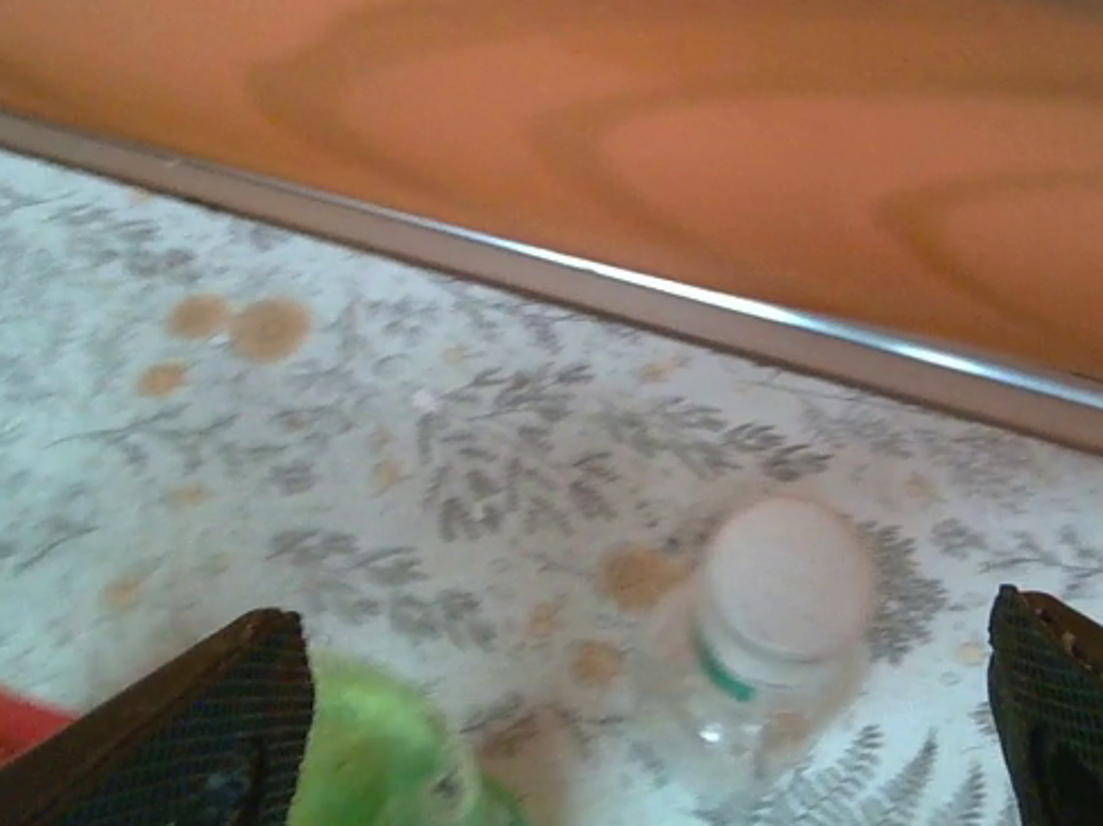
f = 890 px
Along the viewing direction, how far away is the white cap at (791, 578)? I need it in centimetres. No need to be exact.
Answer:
Depth: 20cm.
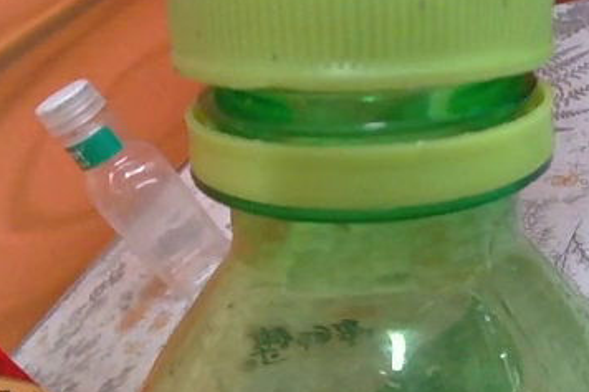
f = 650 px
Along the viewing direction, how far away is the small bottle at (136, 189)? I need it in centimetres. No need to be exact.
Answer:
Depth: 44cm.
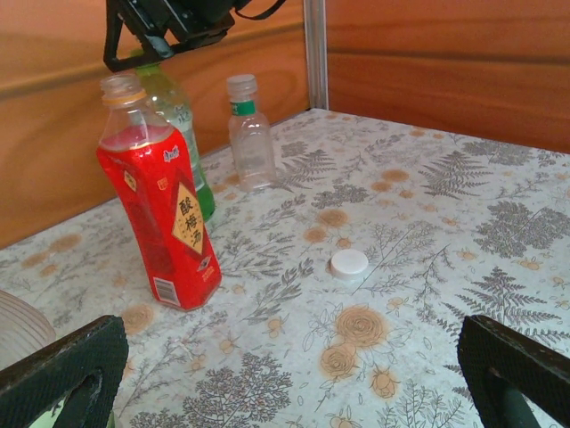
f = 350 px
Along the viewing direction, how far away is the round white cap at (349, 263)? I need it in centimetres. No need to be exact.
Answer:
Depth: 37cm.
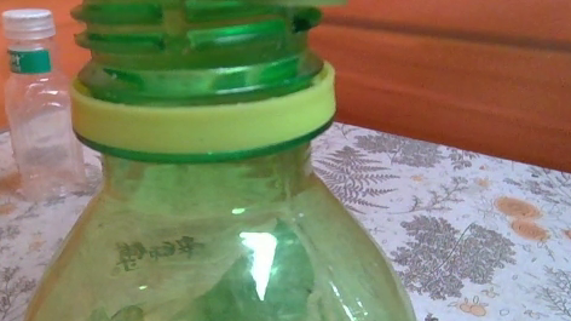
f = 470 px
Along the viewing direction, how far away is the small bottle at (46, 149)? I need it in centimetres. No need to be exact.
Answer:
Depth: 42cm.
